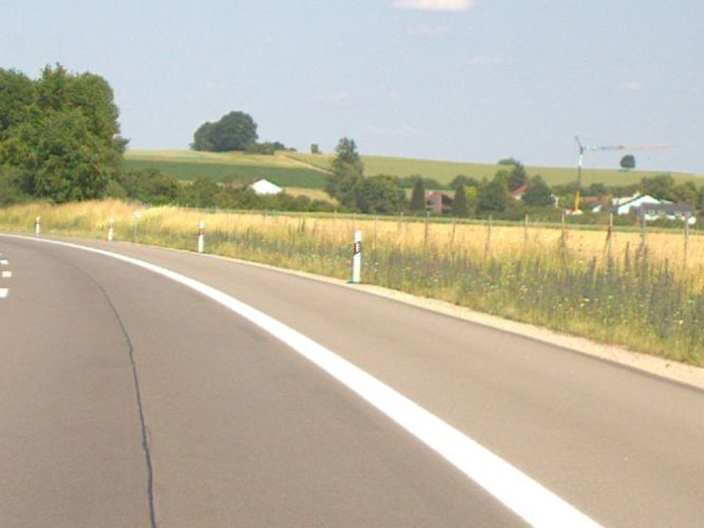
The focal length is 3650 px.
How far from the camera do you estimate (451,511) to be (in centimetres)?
1765

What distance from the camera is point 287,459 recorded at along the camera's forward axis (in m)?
21.0

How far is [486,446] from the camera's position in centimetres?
2212

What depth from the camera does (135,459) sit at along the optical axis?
820 inches

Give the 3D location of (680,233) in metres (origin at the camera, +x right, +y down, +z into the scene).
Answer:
(5.05, -0.47, 56.50)

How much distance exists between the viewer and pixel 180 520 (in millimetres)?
17349

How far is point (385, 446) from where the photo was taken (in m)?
22.1

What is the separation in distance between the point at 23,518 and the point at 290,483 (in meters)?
2.29

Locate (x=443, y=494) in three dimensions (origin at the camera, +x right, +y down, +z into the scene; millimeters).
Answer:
(473, 1190, 18979)

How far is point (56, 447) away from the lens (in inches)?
862

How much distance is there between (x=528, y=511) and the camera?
58.1 feet

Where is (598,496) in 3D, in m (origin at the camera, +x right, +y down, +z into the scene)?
(1.26, 1.19, 18.76)

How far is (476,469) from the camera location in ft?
67.3
